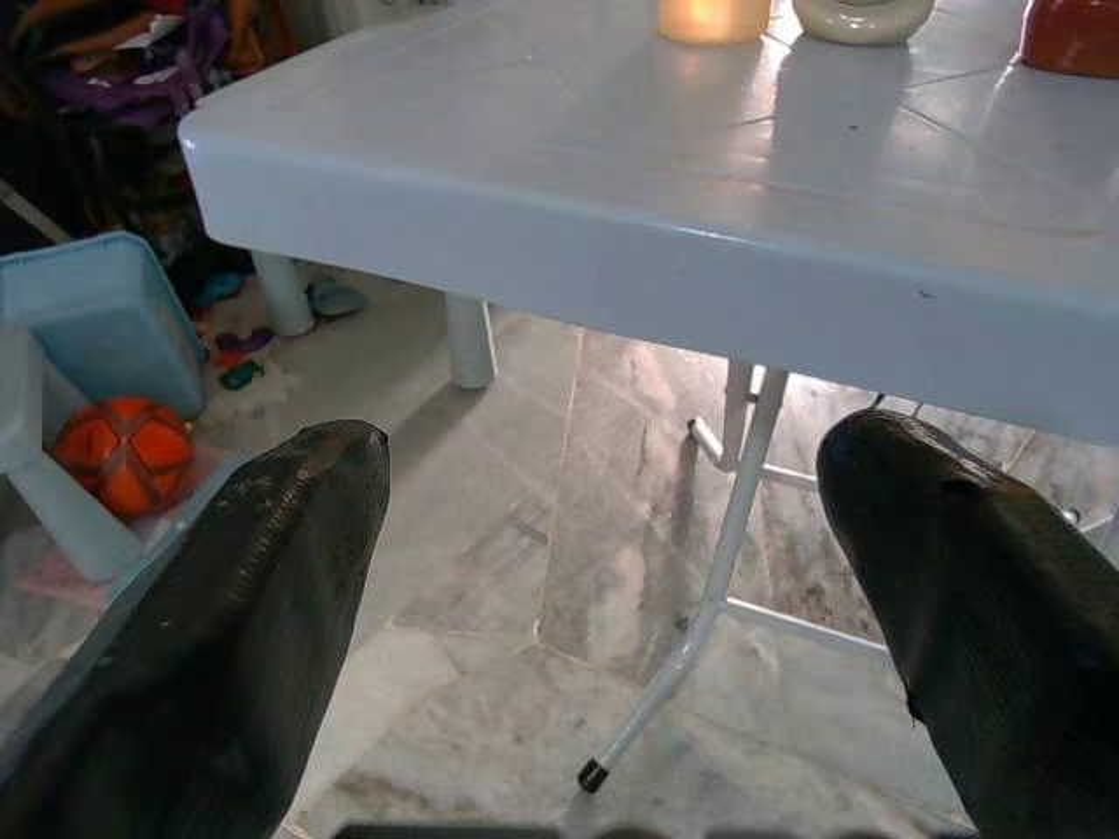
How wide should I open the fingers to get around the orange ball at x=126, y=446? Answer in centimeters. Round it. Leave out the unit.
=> 17
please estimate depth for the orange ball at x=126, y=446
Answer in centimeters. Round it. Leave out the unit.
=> 101
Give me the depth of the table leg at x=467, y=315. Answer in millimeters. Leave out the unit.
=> 1223
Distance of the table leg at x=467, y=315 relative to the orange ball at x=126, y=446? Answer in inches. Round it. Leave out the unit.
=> 22
